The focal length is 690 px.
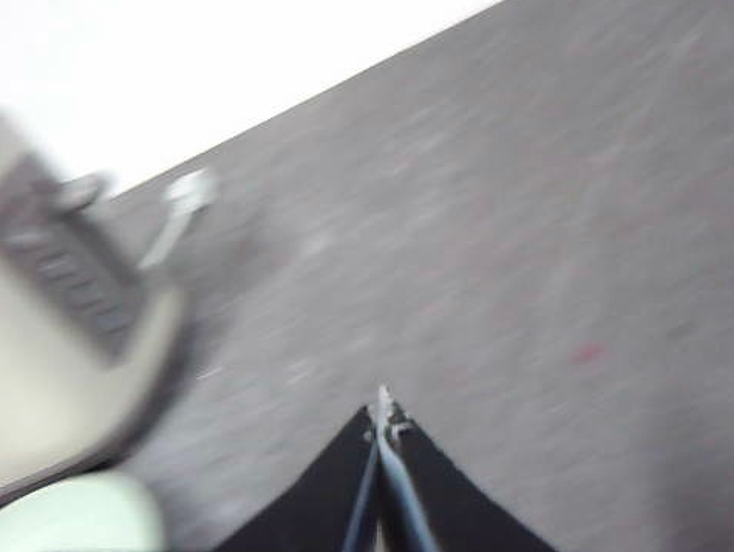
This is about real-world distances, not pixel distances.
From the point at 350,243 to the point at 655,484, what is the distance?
27.9 centimetres

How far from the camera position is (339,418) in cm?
33.7

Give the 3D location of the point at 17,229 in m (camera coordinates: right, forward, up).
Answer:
(-0.181, 0.368, 0.024)

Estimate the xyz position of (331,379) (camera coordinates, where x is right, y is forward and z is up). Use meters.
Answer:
(-0.019, 0.364, -0.054)

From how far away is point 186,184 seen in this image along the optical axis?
66.8cm

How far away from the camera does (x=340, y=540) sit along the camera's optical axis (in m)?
0.08

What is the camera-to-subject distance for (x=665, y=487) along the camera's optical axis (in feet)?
0.75

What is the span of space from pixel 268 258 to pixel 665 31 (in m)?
0.32

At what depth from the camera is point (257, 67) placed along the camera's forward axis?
78.5 centimetres

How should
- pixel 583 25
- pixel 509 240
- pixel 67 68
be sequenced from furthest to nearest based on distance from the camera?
pixel 67 68 → pixel 583 25 → pixel 509 240

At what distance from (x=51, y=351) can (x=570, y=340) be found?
26.2 cm

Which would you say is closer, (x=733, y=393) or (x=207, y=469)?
(x=733, y=393)

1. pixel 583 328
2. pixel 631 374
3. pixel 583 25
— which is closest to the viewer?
pixel 631 374

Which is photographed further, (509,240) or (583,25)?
(583,25)

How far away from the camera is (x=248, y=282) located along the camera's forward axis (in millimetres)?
502

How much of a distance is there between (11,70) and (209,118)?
0.746 feet

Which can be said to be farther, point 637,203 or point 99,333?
point 99,333

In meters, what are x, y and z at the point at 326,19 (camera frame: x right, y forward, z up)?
(-0.042, 0.745, 0.271)

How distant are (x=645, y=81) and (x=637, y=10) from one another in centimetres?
12.2

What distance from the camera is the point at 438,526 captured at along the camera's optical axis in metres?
0.09

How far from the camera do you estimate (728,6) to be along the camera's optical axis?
1.499ft

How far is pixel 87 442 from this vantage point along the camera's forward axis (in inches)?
15.27
